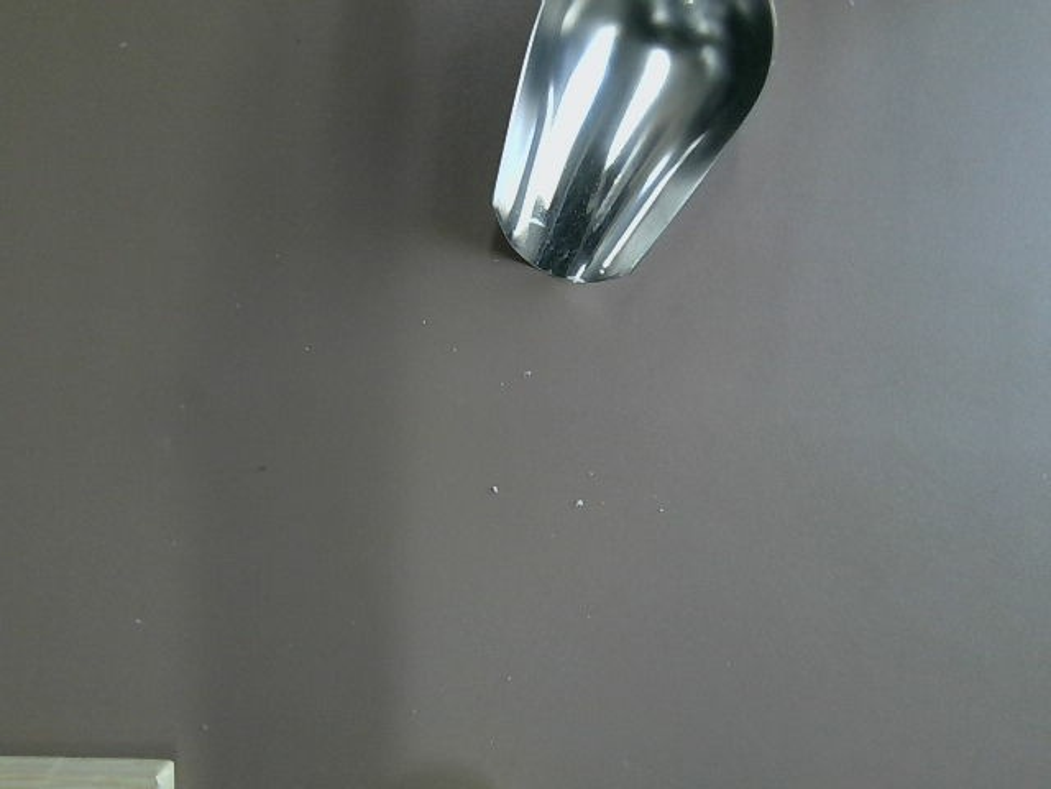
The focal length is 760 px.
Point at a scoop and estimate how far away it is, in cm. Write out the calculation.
Location: (636, 89)
Edge pixels: (515, 104), (718, 152)
Apparent size = √((718 - 515)² + (152 - 104)²) = 209 px
Real size ≈ 8.8 cm
Distance from the camera = focal length · real size / apparent size = 760 · 8.8 / 209 = 32.0 cm
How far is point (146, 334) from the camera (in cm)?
34.3
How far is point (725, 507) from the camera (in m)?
0.354
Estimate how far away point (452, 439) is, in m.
0.349
